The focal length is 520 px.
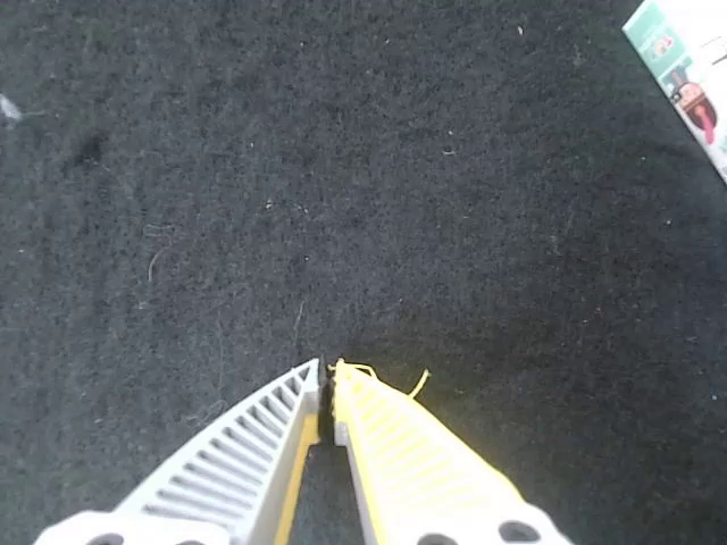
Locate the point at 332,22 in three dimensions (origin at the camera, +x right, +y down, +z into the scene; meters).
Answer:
(-0.005, -0.069, 0.146)

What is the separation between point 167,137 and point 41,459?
0.298 feet

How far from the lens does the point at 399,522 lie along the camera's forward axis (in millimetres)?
75

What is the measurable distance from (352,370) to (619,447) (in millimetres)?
70

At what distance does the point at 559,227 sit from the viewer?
13.5 cm

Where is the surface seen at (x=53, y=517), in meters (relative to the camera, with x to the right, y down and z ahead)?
(-0.076, 0.064, 0.131)

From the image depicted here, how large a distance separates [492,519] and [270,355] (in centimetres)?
7.5

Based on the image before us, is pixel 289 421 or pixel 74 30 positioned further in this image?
pixel 74 30

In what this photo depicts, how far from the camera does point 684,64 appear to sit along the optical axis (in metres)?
0.13

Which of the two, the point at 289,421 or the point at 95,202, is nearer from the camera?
the point at 289,421

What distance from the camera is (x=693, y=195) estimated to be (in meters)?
0.14

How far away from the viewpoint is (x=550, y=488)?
0.13m

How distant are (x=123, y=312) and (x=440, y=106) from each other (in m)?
0.10

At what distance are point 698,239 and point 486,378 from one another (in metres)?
0.07

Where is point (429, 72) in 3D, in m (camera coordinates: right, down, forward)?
(0.022, -0.054, 0.143)

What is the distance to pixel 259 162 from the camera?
0.14 meters

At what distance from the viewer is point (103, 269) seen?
0.14 meters

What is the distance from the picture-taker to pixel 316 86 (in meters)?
0.14

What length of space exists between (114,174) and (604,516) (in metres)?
0.16

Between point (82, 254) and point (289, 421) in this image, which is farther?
point (82, 254)

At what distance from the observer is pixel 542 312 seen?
13.2 centimetres
